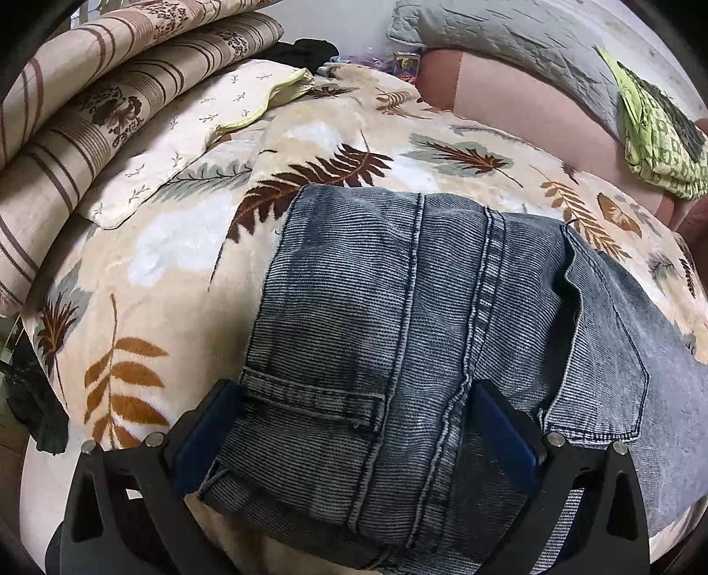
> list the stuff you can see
Folded denim, a leaf-print blanket, striped floral fabric, a grey cushion or quilt, a pink padded surface, a green patterned cloth, some dark cloth and two gripper fingers.
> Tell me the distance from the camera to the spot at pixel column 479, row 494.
About 76 mm from the camera.
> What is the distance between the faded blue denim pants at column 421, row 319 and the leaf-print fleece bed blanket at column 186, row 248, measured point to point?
The distance is about 155 mm.
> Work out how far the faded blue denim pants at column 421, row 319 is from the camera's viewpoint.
I'd say 107 mm.
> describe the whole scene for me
A gripper with two dark fingers is over a folded piece of dark blue-grey denim lying on a cream blanket with brown and grey leaf prints. Striped floral fabric is on the left, and a pink padded surface with a grey quilted item and a green cloth on it is at the back right. Some dark cloth and small colourful packaging sit at the far end.
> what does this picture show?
A gripper at a folded denim garment on a leaf-print blanket, with other fabrics and cushions around it.
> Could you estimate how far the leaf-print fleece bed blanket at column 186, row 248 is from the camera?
Maybe 157 mm.
